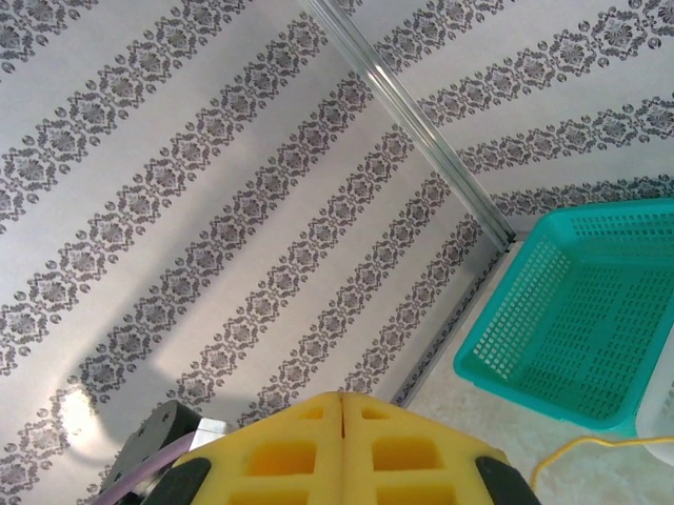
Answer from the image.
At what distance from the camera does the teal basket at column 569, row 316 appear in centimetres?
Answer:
68 cm
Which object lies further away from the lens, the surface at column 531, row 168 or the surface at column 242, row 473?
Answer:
the surface at column 531, row 168
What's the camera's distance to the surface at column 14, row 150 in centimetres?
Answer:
58 cm
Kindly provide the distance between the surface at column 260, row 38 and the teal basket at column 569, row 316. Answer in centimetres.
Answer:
71 cm
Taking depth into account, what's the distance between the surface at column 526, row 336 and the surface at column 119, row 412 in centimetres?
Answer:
68 cm
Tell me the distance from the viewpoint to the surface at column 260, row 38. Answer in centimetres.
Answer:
72 cm
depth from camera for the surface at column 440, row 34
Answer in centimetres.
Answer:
66 cm
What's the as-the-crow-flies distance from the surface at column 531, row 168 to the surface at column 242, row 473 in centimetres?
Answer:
83 cm
